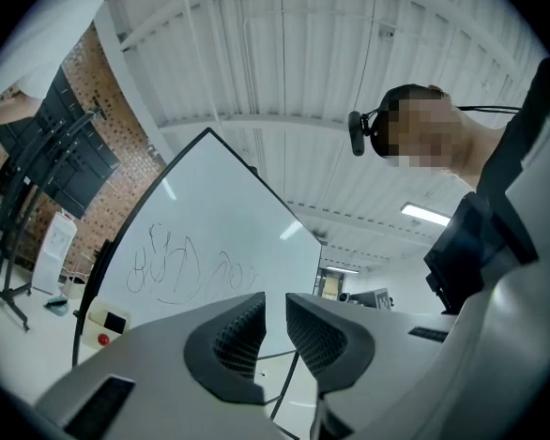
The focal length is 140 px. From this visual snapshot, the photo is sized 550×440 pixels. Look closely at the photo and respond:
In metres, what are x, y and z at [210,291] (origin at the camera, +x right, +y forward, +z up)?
(-0.241, 0.471, -0.267)

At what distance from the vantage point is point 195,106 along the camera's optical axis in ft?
4.97

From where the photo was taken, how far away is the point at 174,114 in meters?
1.67

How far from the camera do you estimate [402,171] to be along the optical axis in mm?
1484

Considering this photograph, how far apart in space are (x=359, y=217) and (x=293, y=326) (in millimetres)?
3018

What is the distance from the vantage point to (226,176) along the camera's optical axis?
58.6 centimetres

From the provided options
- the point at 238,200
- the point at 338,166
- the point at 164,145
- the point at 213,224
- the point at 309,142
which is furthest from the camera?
the point at 164,145

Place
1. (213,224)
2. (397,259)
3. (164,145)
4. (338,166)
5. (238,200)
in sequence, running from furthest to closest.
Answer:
(397,259) → (164,145) → (338,166) → (238,200) → (213,224)

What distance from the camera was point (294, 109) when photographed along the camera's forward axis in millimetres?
1340

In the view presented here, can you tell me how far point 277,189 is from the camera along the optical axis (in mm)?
2699

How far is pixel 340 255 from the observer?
4497 mm

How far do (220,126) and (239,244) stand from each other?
1.66m

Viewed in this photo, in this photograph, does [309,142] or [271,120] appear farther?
[309,142]

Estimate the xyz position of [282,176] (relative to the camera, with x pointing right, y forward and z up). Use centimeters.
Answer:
(11.8, 235.6, 73.9)

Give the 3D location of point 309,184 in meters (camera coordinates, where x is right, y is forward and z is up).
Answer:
(0.575, 2.305, 0.603)

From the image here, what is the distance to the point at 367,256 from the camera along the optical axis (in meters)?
4.05

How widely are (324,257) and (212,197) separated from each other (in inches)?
204.15

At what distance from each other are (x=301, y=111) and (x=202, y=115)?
4.608 ft

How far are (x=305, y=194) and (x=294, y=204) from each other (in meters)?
0.45

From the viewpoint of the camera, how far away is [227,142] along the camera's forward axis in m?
1.90

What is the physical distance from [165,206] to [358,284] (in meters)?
6.16

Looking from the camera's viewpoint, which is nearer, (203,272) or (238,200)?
(203,272)

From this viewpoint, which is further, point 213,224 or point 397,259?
point 397,259
